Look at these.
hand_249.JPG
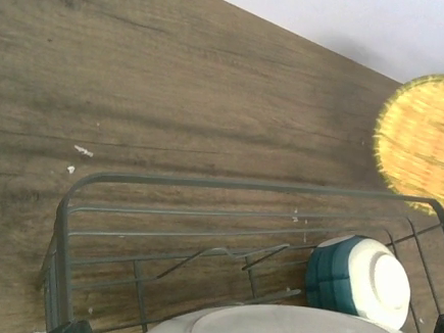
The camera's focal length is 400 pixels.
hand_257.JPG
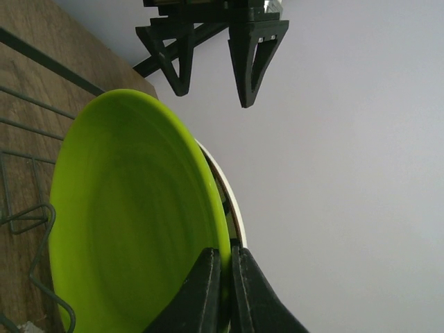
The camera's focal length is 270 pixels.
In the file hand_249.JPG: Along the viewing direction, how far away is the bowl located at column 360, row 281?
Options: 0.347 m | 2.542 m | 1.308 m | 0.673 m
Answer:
0.347 m
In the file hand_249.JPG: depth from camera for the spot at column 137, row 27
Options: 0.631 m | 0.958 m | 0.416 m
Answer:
0.416 m
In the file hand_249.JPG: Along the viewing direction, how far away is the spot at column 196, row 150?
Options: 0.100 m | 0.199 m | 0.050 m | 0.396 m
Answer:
0.396 m
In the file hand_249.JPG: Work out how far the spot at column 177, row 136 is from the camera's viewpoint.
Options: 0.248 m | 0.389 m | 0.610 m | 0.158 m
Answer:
0.389 m
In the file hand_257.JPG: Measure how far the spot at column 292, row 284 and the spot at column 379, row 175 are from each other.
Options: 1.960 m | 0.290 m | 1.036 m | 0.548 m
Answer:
0.290 m
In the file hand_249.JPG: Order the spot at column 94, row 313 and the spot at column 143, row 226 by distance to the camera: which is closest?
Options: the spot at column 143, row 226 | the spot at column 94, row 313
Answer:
the spot at column 94, row 313
